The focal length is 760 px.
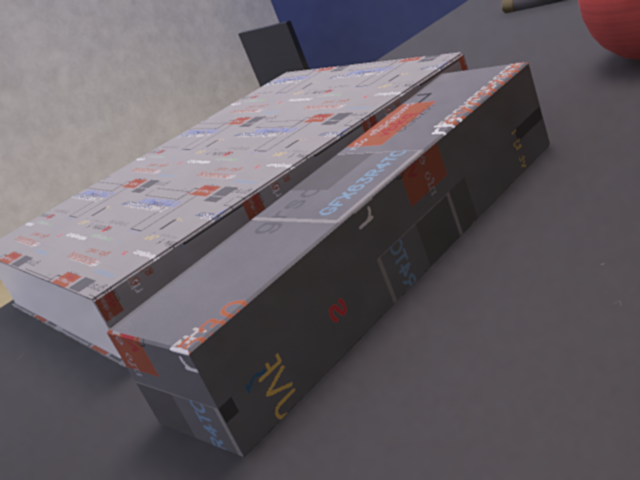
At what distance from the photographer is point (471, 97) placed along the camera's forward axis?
305 millimetres

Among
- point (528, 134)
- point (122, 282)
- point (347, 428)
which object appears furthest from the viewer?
point (528, 134)

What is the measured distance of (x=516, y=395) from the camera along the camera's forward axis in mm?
203

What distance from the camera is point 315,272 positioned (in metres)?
0.238

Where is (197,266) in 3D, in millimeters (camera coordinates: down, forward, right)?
(9, 256, -41)

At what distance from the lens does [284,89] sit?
46.3 cm

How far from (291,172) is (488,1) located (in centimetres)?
37.9

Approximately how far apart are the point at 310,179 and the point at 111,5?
348.0 centimetres

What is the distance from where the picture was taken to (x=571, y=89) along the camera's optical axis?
0.385 m

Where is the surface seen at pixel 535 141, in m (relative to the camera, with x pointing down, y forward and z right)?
(-0.042, 0.325, 0.092)

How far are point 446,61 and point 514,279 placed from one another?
16.7 centimetres

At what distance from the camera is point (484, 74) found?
325 millimetres

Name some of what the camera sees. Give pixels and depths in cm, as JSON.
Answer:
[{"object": "book", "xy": [195, 194], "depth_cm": 34.4}]

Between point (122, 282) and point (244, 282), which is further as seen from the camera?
point (122, 282)

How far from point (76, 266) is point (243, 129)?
0.441 ft

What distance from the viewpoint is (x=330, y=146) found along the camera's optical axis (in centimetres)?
34.0

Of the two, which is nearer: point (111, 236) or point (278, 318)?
point (278, 318)

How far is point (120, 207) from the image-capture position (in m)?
0.370
